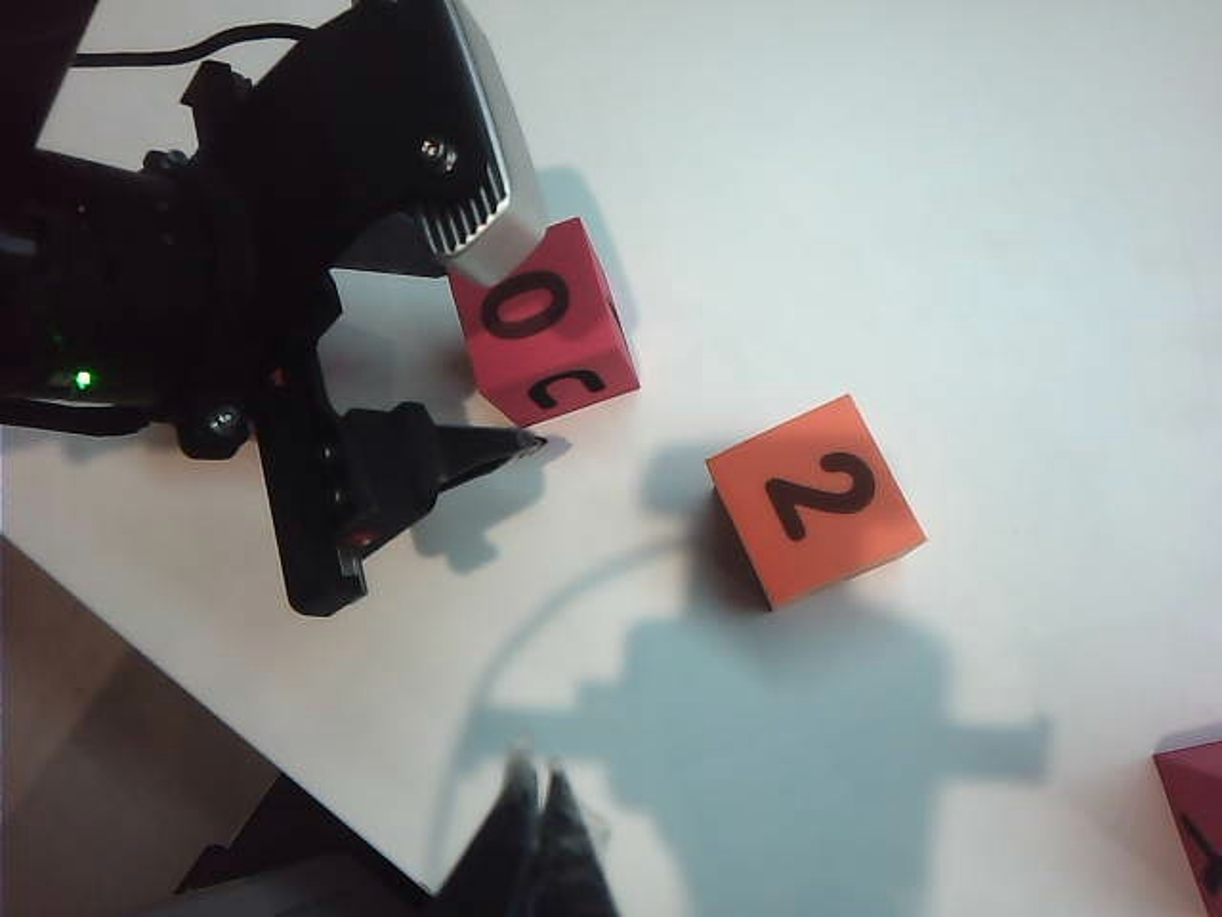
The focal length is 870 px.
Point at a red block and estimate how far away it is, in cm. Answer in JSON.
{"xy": [545, 333], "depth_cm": 29.6}
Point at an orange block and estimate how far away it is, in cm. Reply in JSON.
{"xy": [812, 497], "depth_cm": 27.0}
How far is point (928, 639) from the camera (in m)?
0.303
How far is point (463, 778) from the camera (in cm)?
31.8
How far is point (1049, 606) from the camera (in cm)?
29.8
